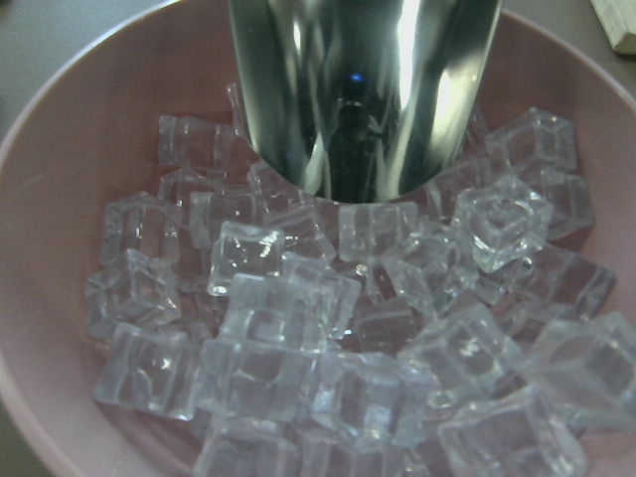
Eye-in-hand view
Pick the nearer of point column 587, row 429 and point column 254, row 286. Between point column 587, row 429 and point column 254, row 286, the one more in the foreground is point column 587, row 429.
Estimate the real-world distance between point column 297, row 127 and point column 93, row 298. The distance separating point column 297, row 127 and point column 93, row 298 is roughly 106 millimeters.
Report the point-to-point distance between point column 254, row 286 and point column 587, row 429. distance from point column 254, row 286 to point column 587, row 429 is roughly 102 millimeters
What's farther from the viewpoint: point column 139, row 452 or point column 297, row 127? Comparing point column 139, row 452 with point column 297, row 127, the object at greater depth is point column 139, row 452.
